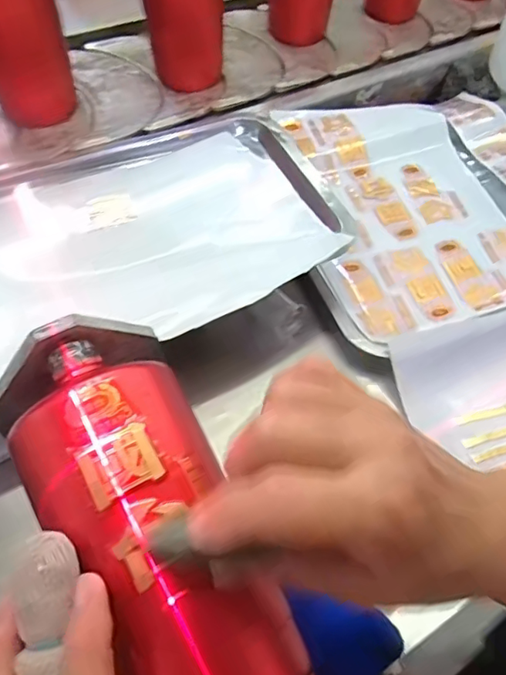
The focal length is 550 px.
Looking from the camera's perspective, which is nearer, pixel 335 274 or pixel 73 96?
pixel 335 274

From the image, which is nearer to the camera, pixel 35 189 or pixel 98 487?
pixel 98 487

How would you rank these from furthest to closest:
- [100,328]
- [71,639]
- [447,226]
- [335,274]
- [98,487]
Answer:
[447,226], [335,274], [100,328], [98,487], [71,639]

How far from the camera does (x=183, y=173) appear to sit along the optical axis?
1.544ft

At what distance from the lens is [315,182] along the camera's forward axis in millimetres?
452

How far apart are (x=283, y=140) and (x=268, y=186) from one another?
0.173 ft

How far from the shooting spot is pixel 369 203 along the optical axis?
1.680 ft

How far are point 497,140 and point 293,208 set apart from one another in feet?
0.93

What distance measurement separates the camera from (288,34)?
2.073 ft

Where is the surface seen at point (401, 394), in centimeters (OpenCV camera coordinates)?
(11.1, 4.2, 40.2)

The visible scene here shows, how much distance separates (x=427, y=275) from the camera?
469 mm

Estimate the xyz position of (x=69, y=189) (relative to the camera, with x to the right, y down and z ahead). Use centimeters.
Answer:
(-15.0, -12.3, 45.8)

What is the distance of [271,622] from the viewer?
246 mm

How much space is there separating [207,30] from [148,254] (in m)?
0.28

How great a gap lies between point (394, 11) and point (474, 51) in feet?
0.42

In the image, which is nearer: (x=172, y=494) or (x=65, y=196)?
(x=172, y=494)

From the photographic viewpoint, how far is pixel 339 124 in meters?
0.56

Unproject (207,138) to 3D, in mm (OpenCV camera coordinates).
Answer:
(-40, -182, 492)

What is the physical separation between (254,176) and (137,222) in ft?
0.36

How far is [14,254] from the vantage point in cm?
42.3

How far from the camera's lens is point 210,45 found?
0.55m

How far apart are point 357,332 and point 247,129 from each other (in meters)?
0.22

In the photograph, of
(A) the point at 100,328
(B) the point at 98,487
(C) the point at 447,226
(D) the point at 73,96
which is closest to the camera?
(B) the point at 98,487
